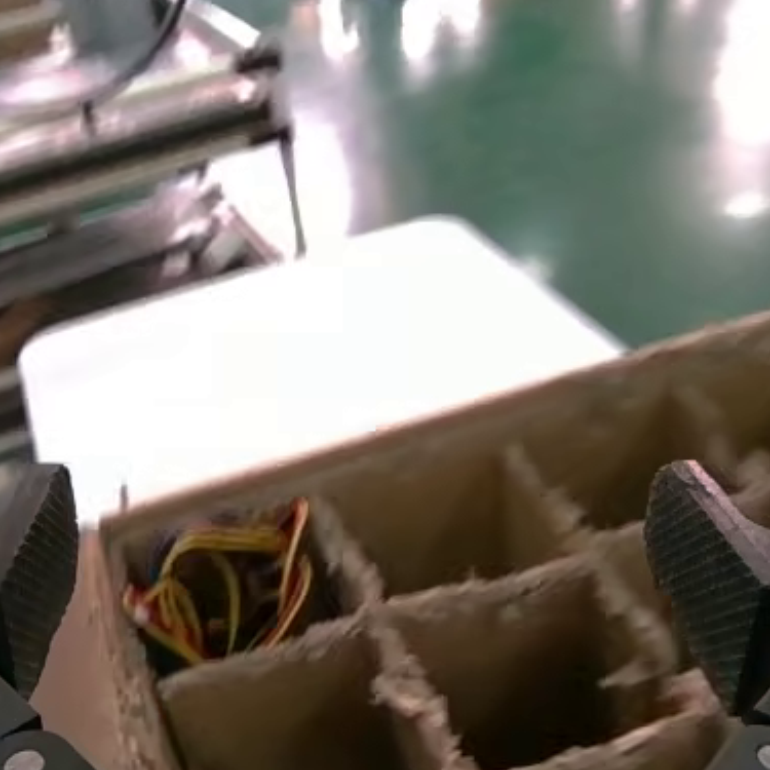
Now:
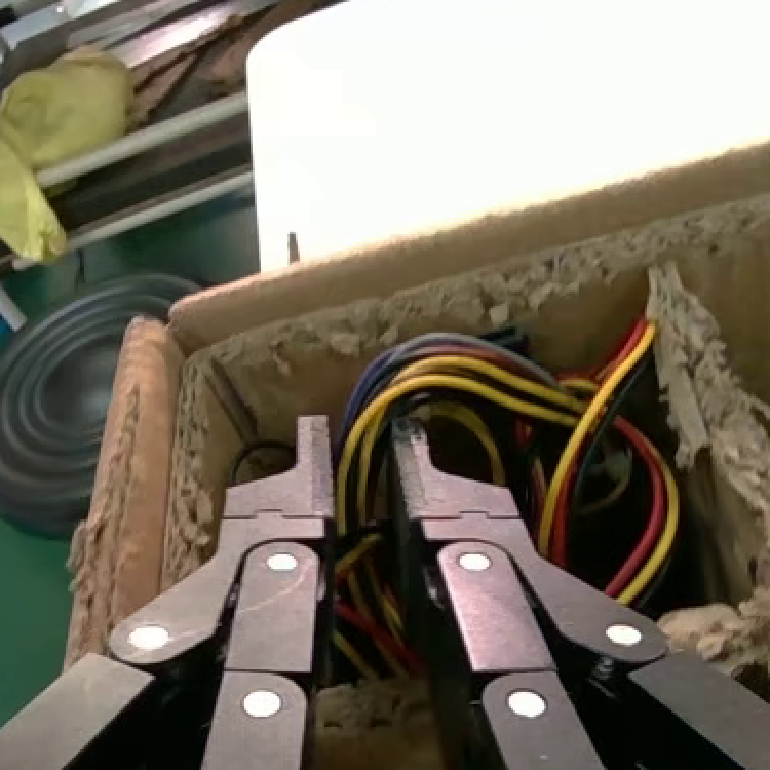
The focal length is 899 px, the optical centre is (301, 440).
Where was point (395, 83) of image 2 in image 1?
[139, 378]
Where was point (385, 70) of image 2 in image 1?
[130, 369]
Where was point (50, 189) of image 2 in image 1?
out of view
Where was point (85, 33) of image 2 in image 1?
out of view
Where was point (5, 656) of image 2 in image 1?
out of view
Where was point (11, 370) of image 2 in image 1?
out of view
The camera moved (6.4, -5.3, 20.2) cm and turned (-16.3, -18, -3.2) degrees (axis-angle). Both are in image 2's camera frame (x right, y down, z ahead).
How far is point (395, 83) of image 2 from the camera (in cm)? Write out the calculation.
Same point in image 1: (139, 378)
Lens distortion: small
Without the rotation = (139, 378) rotated by (16.3, 18, 3.2) degrees = (436, 106)
Parallax in x = 436 - 395 = 41 px
Pixels from centre = 436 - 301 = 135 px
Depth = (focal length * move right - pixels from centre * move ahead) / parallax = (899 * 6.4 - 135 * 20.2) / 41 = (5753.6 - 2727) / 41 = 3026.6 / 41 = 73.8 cm
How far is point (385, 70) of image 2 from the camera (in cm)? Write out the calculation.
Same point in image 1: (130, 369)
Lens distortion: small
Without the rotation = (130, 369) rotated by (16.3, 18, 3.2) degrees = (427, 96)
Parallax in x = 427 - 385 = 42 px
Pixels from centre = 427 - 301 = 126 px
Depth = (focal length * move right - pixels from centre * move ahead) / parallax = (899 * 6.4 - 126 * 20.2) / 42 = (5753.6 - 2545.2) / 42 = 3208.4 / 42 = 76.4 cm
